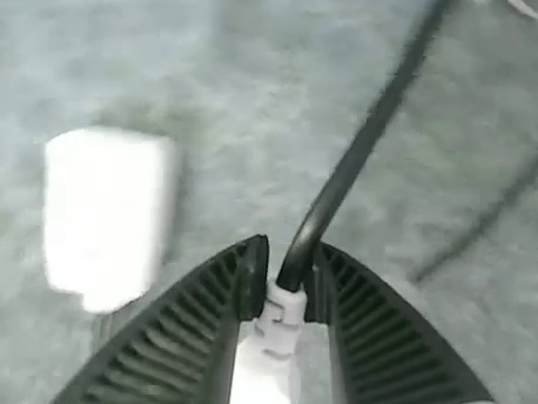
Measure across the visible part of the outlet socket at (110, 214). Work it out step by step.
Physical size ≈ 6.1 cm
Edge pixels: (108, 313), (112, 128)
Size in the image = √((112 − 108)² + (313 − 128)²) = 185 px
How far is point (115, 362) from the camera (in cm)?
8.6
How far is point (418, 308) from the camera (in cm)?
18.0
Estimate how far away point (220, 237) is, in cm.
17.6
